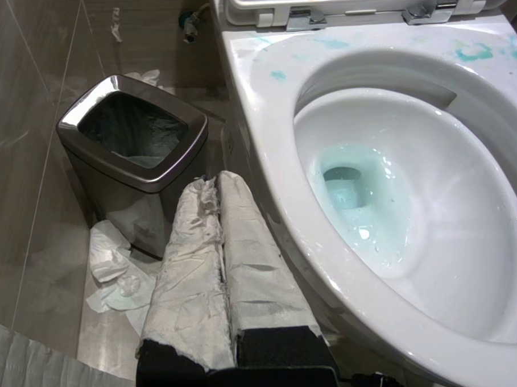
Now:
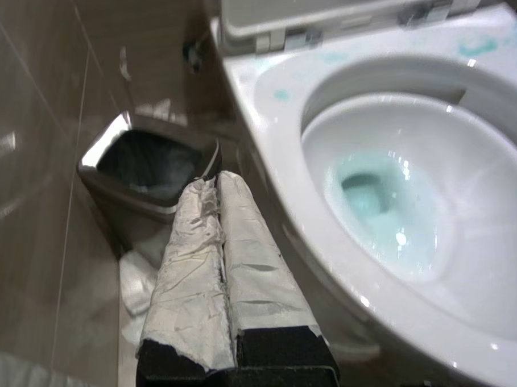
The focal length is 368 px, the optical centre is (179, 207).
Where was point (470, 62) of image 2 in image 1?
[465, 68]
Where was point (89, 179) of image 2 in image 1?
[68, 139]
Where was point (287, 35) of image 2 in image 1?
[291, 14]
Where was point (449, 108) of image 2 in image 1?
[437, 111]
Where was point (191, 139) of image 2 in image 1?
[178, 111]
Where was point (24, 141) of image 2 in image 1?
[2, 90]
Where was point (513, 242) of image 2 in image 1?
[478, 247]
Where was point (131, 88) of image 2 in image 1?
[120, 51]
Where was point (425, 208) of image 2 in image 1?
[400, 207]
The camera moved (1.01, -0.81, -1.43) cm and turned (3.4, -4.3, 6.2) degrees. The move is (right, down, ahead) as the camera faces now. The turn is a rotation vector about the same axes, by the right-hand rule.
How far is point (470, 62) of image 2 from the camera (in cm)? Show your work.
Same point in image 1: (465, 68)
Lens distortion: small
With the camera's turn undone = (465, 68) rotated by (-3.4, 4.3, -6.2) degrees = (488, 52)
Shift in x = 488 - 470 = 18 px
Pixels from centre = 488 - 179 = 309 px
Depth = (focal length * move right - pixels from centre * move ahead) / shift = (368 * 1.01 - 309 * (-1.43)) / 18 = (371.68 - (-441.87)) / 18 = 813.55 / 18 = 45.2 cm
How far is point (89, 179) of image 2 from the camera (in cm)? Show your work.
Same point in image 1: (68, 139)
Lens distortion: small
With the camera's turn undone = (68, 139) rotated by (-3.4, 4.3, -6.2) degrees = (93, 173)
Shift in y = 173 - 179 = -6 px, too small to triangulate
Depth by eye ≈ 62.9 cm
